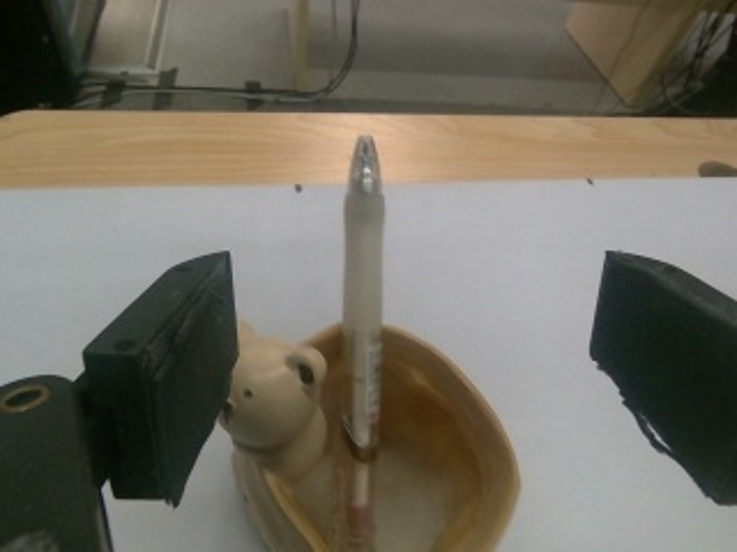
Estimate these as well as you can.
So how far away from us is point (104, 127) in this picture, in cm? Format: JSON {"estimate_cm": 34.4}
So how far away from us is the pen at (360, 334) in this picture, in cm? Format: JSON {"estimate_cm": 14.7}
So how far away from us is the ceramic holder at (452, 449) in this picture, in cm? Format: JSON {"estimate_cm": 17.0}
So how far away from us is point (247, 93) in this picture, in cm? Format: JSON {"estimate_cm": 148.9}
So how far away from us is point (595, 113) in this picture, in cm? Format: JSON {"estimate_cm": 165.3}
